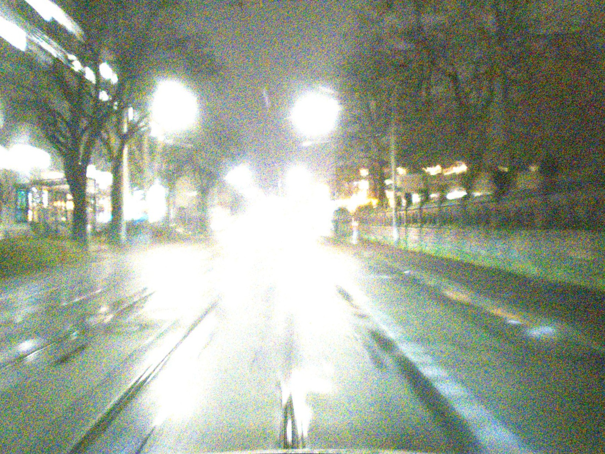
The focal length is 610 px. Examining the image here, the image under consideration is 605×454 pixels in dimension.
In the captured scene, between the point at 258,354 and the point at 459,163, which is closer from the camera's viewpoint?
the point at 258,354

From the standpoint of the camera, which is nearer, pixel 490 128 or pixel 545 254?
pixel 545 254

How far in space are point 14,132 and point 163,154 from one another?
1179 cm

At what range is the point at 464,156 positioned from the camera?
95.4 ft

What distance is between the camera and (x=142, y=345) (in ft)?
24.6

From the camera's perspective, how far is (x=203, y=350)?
7.15m

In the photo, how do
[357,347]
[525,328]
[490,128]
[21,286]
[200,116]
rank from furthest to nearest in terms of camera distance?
1. [200,116]
2. [490,128]
3. [21,286]
4. [525,328]
5. [357,347]

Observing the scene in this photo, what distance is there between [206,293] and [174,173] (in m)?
36.7

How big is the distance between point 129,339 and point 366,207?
4344cm

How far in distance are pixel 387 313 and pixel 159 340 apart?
13.9ft

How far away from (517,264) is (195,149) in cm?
3764

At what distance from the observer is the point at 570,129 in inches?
725

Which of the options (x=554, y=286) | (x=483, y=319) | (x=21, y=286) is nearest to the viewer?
(x=483, y=319)

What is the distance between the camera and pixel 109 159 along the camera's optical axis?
3857cm

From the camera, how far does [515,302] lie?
11170 mm

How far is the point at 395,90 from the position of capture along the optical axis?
35118 mm

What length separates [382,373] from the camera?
6.31 meters

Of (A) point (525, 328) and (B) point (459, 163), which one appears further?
(B) point (459, 163)

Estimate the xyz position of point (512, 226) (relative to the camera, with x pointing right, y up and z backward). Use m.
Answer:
(6.09, 0.02, -17.74)

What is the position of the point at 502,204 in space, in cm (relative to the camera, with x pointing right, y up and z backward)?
(614, 66, -1880)

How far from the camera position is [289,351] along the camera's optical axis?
7.29 meters

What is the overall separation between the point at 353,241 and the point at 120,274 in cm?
2468

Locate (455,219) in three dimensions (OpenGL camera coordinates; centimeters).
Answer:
(602, 29, -2400)
